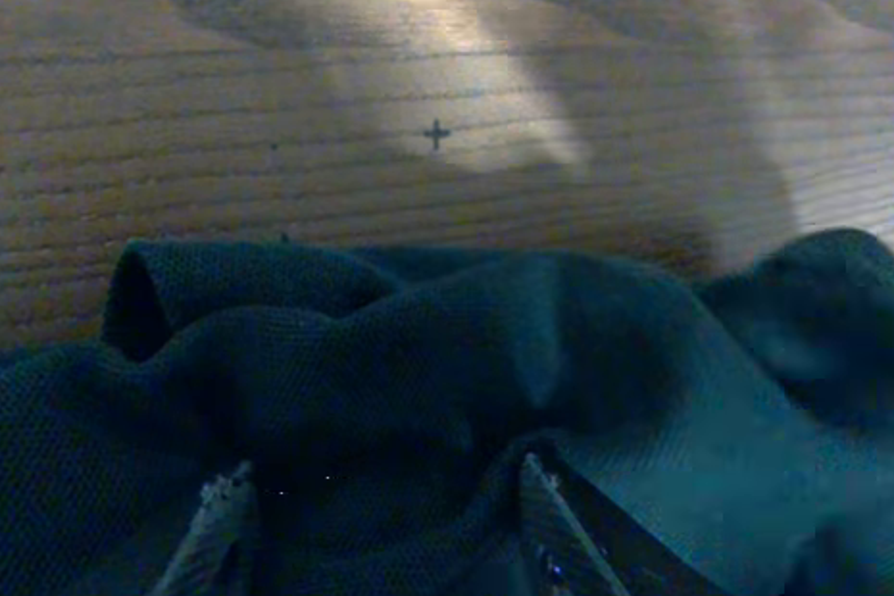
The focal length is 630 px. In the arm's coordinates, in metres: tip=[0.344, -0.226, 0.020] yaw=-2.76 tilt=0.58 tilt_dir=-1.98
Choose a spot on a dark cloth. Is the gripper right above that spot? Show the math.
Dark cloth: pixel (360, 368)
Where the gripper would land: (384, 485)
Error right in the picture ≈ -0.005 m
Error up in the picture ≈ 0.018 m
Picture right, in the arm's axes = (cos(yaw), sin(yaw)) = (cos(-2.76), sin(-2.76)) = (-0.928, -0.372)
Picture up, in the arm's axes = (-sin(yaw), cos(yaw)) = (0.372, -0.928)
Move = error right × picture right + error up × picture up = -0.005 × (-0.928, -0.372) + 0.018 × (0.372, -0.928) = (0.011, -0.015) m
Target = tip + move = (0.344, -0.226) + (0.011, -0.015) = (0.355, -0.241) m
Distance to move = √(0.011² + (-0.015)²) = 0.019 m
Lined up (within 0.02 m)? 0.019 < 0.02, so yes
